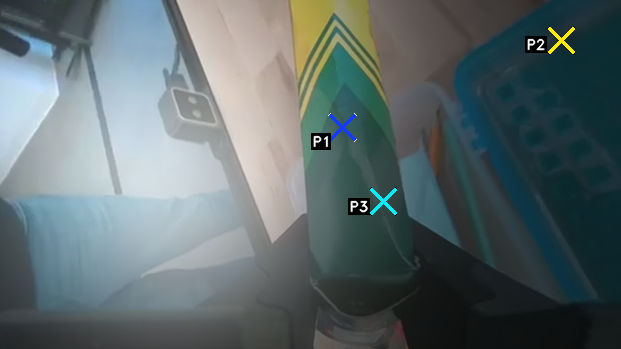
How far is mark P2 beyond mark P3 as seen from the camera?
5.5 in
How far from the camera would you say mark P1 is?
3.5 in
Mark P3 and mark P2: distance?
8.3 in
